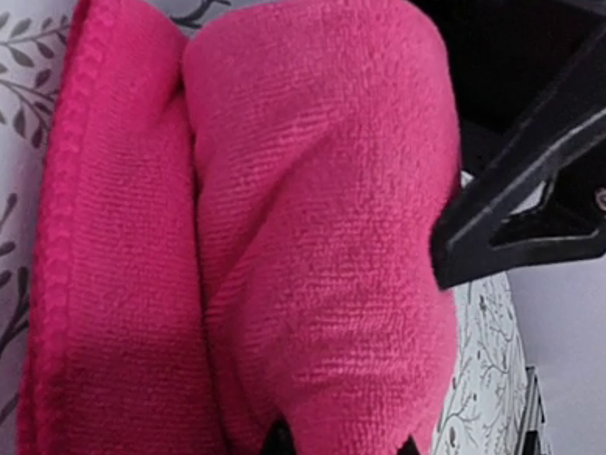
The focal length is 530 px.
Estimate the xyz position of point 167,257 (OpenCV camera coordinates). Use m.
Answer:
(-0.025, 0.006, 0.095)

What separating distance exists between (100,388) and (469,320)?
296 millimetres

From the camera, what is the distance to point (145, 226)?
9.4 cm

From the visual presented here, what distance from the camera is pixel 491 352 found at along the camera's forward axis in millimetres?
381

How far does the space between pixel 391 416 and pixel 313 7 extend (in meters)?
0.075

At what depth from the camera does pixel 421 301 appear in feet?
0.279

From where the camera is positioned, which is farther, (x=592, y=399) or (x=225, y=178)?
(x=592, y=399)

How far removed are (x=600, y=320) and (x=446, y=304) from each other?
1.803ft

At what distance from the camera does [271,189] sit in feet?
0.305

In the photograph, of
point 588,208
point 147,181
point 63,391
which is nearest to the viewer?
point 63,391

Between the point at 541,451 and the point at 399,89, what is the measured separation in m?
0.519

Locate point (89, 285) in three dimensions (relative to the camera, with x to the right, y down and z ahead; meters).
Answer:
(-0.036, 0.010, 0.084)

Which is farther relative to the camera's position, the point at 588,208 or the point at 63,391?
the point at 588,208

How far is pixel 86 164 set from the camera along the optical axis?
0.089 metres

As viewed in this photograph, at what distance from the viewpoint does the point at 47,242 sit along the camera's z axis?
8.2 cm

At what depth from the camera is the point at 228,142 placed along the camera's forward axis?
96 mm

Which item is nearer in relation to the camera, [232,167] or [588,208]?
[232,167]

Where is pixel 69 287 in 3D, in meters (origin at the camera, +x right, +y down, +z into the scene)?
(-0.038, 0.010, 0.081)

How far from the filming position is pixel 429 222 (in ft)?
0.300

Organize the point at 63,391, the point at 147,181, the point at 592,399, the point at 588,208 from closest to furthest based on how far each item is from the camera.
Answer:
the point at 63,391
the point at 147,181
the point at 588,208
the point at 592,399

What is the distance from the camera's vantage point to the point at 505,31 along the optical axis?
136 millimetres

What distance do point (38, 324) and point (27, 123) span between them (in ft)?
0.121
